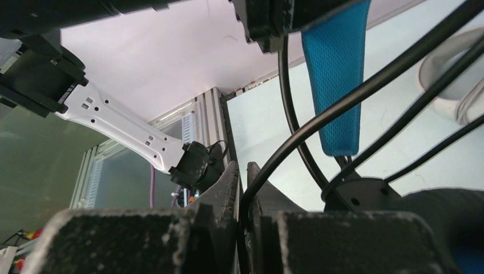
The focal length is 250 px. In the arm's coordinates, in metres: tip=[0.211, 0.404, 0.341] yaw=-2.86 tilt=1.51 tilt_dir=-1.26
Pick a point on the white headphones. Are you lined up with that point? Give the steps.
White headphones: pixel (463, 109)
Where the gripper would land, going straight down: (337, 255)
Gap right in the picture ≈ 0.227 m
Gap up in the picture ≈ 0.167 m
Picture right, in the arm's axes = (cos(yaw), sin(yaw)) = (cos(-2.86), sin(-2.86)) = (-0.961, -0.278)
Picture up, in the arm's axes = (-sin(yaw), cos(yaw)) = (0.278, -0.961)
Move = gap right · picture right + gap up · picture up = 0.227 · (-0.961, -0.278) + 0.167 · (0.278, -0.961) = (-0.172, -0.224) m
Goal = tip + move = (0.211, 0.404) + (-0.172, -0.224) = (0.039, 0.180) m
Distance to move = √((-0.172)² + (-0.224)²) = 0.282 m
Lined up (within 0.02 m)? 0.282 ≥ 0.02, so no
